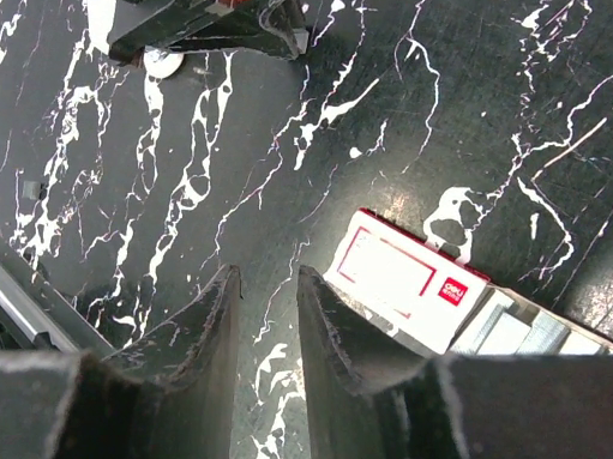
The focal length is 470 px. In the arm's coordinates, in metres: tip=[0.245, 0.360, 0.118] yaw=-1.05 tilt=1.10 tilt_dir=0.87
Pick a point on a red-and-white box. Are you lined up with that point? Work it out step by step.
Red-and-white box: at (410, 285)
Where the gripper would land if it went straight down: (377, 278)
Gap right in the picture ≈ 0.015 m
Gap up in the picture ≈ -0.003 m
Picture right, in the arm's axes = (cos(yaw), sin(yaw)) = (cos(-1.05), sin(-1.05)) = (0.498, -0.867)
Picture up, in the arm's axes = (-sin(yaw), cos(yaw)) = (0.867, 0.498)
Move = gap right * picture right + gap up * picture up = 0.015 * (0.498, -0.867) + (-0.003) * (0.867, 0.498) = (0.005, -0.014) m
Goal = tip + move = (0.245, 0.360) + (0.005, -0.014) = (0.250, 0.346) m
Distance to move = sqrt(0.005^2 + (-0.014)^2) = 0.015 m
Lined up (within 0.02 m)? 0.015 < 0.02, so yes
